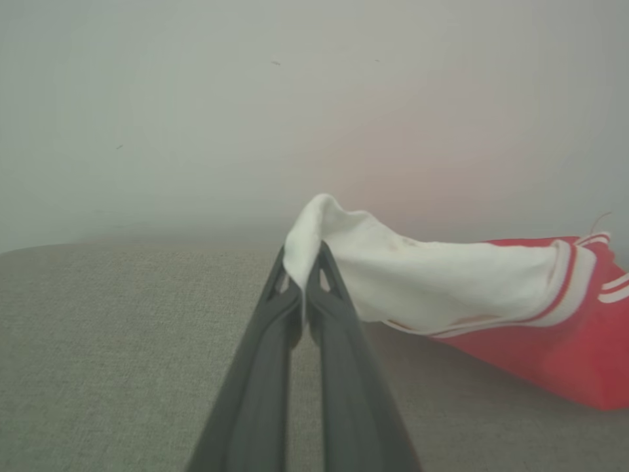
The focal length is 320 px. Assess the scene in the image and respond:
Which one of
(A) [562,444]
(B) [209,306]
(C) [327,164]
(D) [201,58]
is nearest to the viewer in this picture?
(A) [562,444]

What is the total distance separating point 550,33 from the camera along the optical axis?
346mm

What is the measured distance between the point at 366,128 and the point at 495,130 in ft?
0.561

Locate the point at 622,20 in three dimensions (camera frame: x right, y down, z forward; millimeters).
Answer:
(353, -246, 332)

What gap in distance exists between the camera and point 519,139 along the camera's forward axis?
0.420 meters

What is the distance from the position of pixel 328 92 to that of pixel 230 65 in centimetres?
12.3

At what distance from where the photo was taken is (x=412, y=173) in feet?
1.496

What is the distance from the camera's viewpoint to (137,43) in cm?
37.5

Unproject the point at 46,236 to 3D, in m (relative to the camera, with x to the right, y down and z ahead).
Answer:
(-0.472, 0.002, 0.563)

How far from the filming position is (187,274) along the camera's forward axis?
0.331 m

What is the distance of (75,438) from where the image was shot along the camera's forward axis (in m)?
0.199

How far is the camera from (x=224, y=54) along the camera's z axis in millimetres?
377

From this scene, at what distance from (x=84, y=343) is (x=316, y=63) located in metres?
0.367

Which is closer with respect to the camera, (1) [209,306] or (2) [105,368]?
(2) [105,368]

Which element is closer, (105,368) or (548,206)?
(105,368)

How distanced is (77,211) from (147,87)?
0.864 feet

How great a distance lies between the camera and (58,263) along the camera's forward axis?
13.16 inches

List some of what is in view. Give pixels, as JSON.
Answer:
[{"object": "sleeve", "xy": [427, 282]}]
